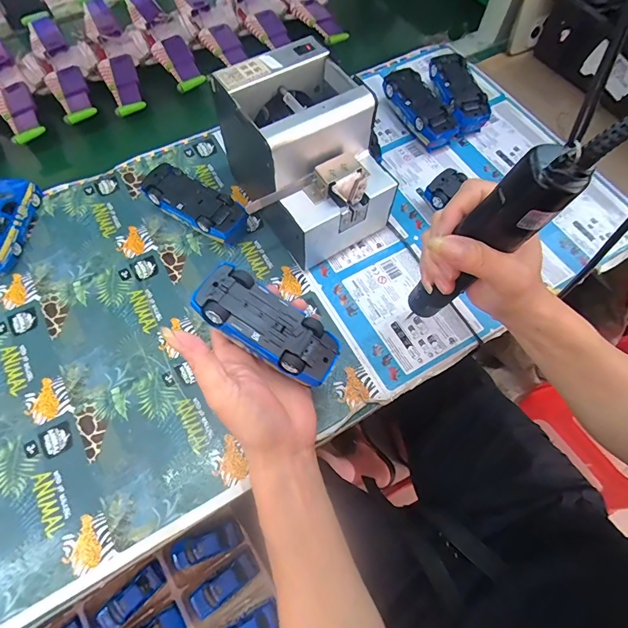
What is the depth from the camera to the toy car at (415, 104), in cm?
53.4
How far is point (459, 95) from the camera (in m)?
0.524
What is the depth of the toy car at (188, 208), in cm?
46.0
